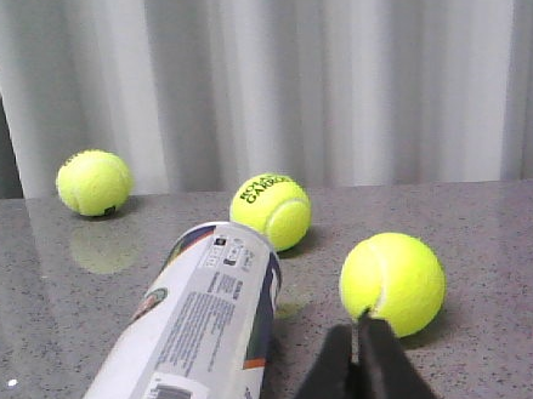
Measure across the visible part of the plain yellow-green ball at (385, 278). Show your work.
True size ~ 6.7 cm
Endpoints: (344, 262), (443, 301)
Size in pixels = sqrt((443 - 344)**2 + (301 - 262)**2) = 106 px
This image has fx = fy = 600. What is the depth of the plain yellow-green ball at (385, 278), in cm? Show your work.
Depth = focal length * true size / size in pixels = 600 * 6.7 / 106 = 37.9 cm
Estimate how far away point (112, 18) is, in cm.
62.0
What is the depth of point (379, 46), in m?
0.638
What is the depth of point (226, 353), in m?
0.270
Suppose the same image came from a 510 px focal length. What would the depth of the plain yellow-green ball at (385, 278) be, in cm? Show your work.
Depth = focal length * true size / size in pixels = 510 * 6.7 / 106 = 32.2 cm
